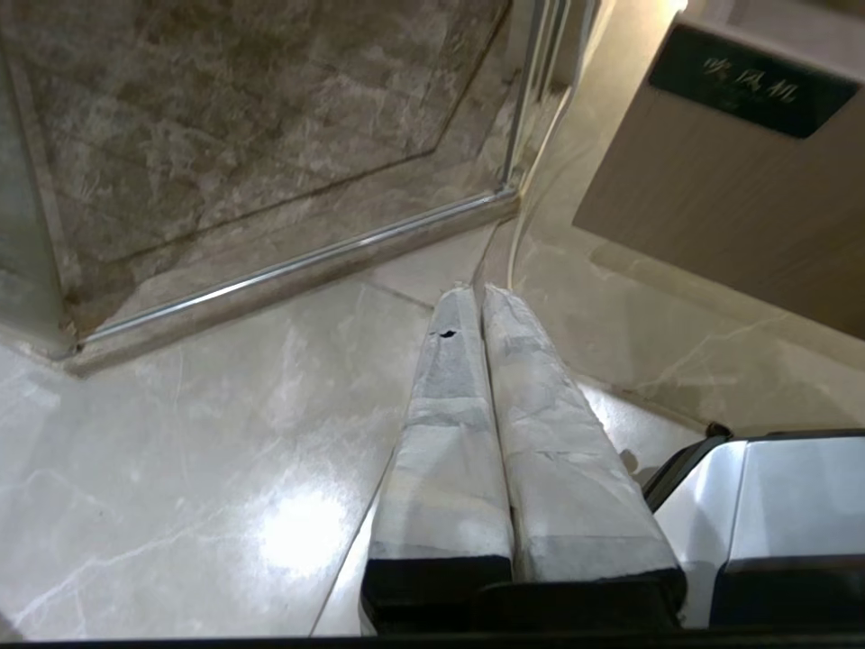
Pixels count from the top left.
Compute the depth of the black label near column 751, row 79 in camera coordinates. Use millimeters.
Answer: Depth: 301 mm.
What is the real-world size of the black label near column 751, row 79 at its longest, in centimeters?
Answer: That's around 9.4 cm.
